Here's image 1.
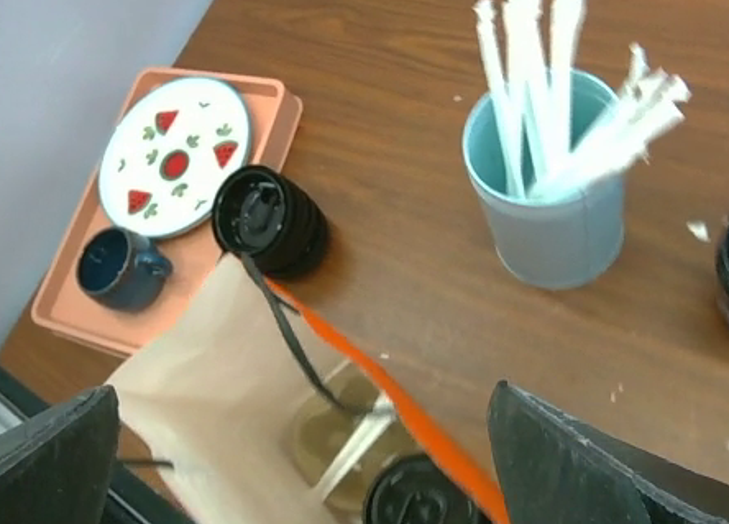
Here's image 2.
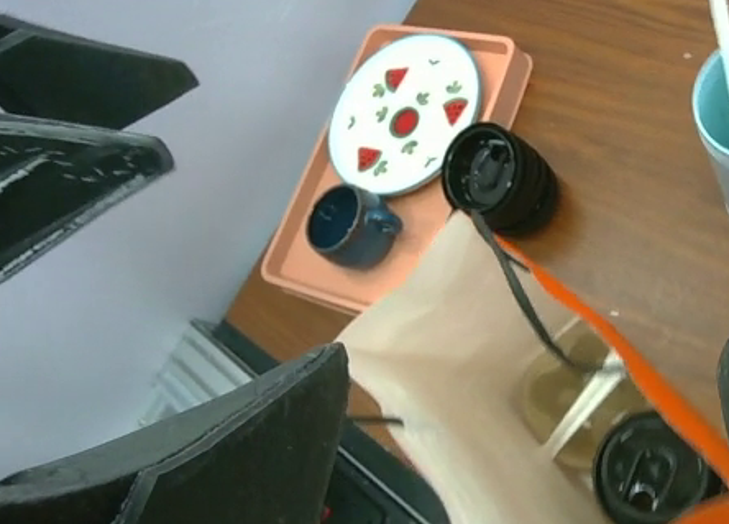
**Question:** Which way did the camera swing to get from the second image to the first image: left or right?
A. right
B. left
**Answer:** A

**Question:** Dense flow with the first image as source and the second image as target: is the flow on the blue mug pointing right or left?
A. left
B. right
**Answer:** B

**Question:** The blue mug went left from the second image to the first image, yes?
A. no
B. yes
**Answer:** B

